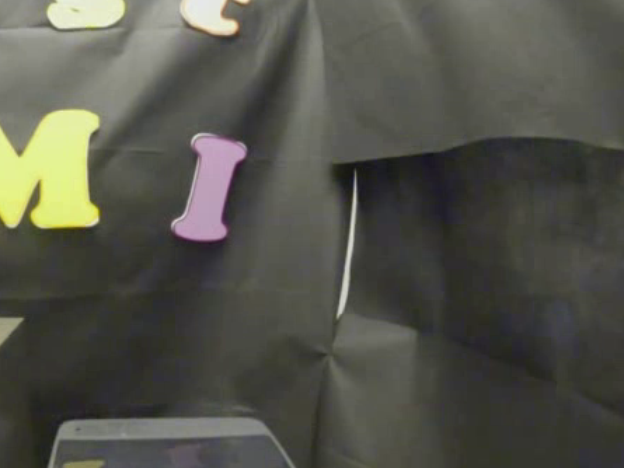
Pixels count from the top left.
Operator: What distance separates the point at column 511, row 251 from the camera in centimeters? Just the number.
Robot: 64.9
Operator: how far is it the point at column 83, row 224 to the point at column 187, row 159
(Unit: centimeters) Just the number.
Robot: 17.1
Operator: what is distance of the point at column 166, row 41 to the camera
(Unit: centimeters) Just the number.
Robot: 55.7
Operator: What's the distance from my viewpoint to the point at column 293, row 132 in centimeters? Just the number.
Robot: 66.8
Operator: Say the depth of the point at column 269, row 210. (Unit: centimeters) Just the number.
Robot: 65.9
